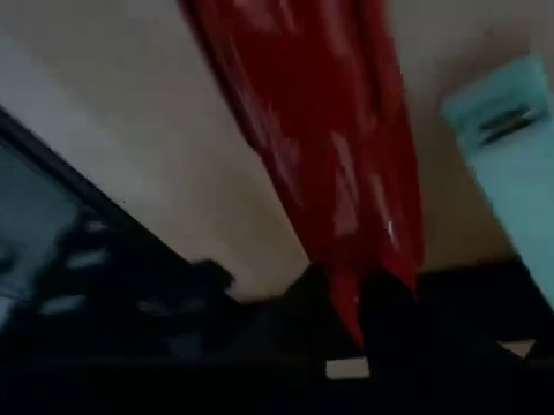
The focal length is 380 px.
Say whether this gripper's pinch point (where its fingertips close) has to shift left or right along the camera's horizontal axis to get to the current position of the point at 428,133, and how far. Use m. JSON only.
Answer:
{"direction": "right", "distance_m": 0.040}

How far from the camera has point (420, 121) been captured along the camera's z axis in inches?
5.59

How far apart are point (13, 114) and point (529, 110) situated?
0.643 ft

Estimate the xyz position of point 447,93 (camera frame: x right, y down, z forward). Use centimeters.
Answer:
(6.2, -4.1, 13.2)

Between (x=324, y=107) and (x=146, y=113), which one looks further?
(x=146, y=113)

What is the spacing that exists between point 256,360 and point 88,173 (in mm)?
180

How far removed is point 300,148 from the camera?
9.8 cm

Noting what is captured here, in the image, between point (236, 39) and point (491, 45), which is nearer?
point (236, 39)

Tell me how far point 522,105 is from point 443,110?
0.096 feet

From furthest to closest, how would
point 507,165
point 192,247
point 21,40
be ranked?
point 192,247, point 21,40, point 507,165

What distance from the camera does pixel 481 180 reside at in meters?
0.12

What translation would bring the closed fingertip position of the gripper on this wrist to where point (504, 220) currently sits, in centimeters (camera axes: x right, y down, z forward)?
(5.8, -1.5, 1.5)

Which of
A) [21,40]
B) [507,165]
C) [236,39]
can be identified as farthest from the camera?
[21,40]

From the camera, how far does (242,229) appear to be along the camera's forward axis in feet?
0.69

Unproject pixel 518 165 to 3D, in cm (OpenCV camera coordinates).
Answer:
(7.3, -1.3, 10.7)

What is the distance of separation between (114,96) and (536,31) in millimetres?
151

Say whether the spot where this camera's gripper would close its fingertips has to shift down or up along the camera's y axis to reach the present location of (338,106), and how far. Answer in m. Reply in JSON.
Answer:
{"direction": "up", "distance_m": 0.044}

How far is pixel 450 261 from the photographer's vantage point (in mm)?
207

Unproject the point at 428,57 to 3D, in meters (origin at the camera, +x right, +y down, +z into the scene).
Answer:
(0.051, -0.051, 0.123)

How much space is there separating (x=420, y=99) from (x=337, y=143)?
0.193 feet

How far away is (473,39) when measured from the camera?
117 mm

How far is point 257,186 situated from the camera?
0.18 m

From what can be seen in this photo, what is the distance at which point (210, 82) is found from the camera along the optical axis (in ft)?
0.47

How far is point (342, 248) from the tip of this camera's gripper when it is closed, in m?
0.007

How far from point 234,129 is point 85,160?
0.08 m

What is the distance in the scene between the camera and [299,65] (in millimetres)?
89

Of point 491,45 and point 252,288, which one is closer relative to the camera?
point 491,45
